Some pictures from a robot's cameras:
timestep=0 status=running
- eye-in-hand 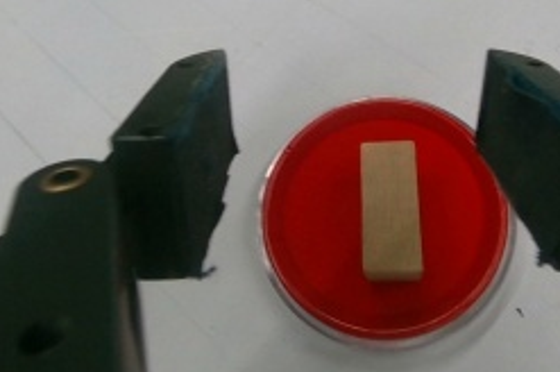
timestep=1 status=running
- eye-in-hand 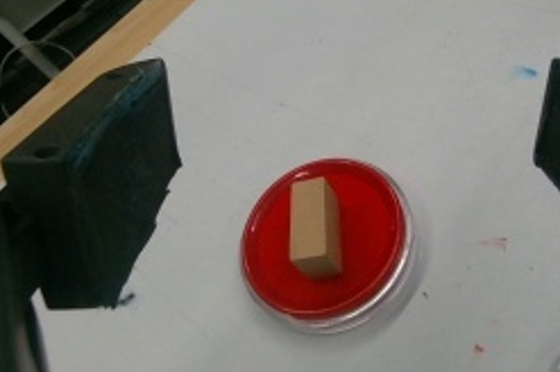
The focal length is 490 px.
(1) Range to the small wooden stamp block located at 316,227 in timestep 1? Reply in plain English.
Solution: Somewhere near 0.194 m.
